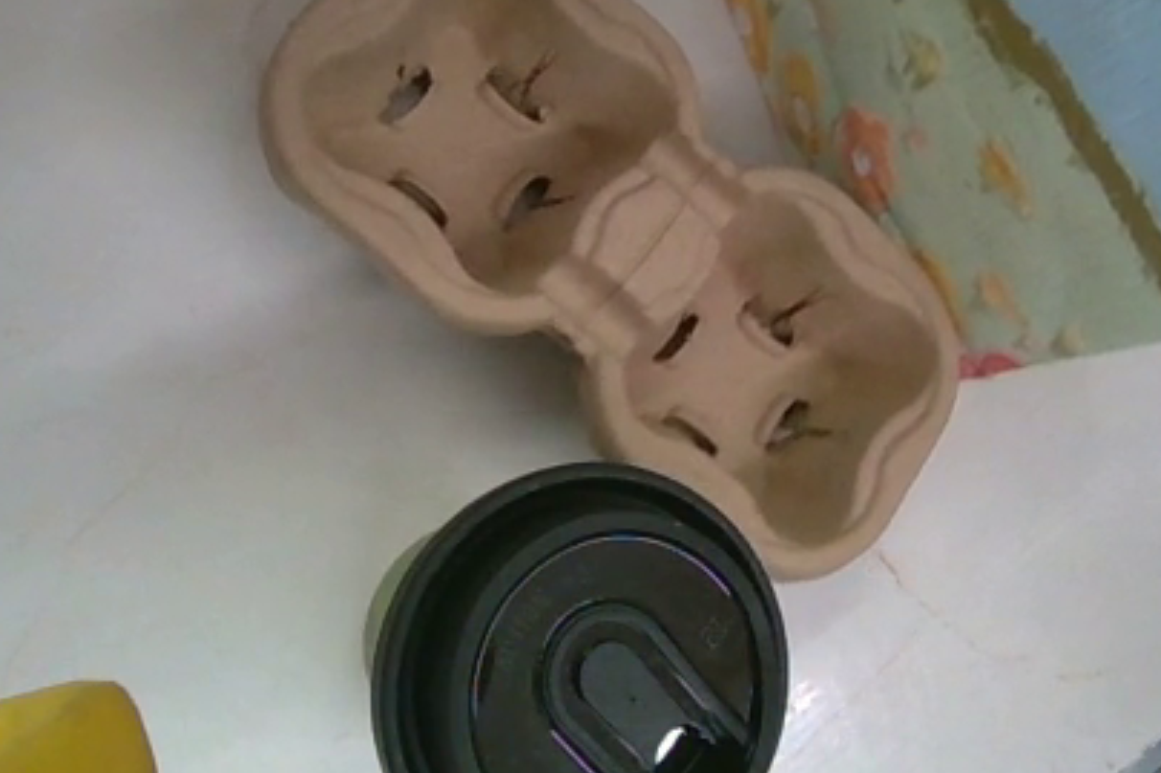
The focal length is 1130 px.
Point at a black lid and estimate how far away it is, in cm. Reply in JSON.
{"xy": [581, 662], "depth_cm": 21.9}
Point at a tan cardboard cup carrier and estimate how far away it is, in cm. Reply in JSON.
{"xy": [478, 110], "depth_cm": 34.4}
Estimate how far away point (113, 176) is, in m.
0.310
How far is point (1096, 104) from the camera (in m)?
0.255
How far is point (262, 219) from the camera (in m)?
0.325
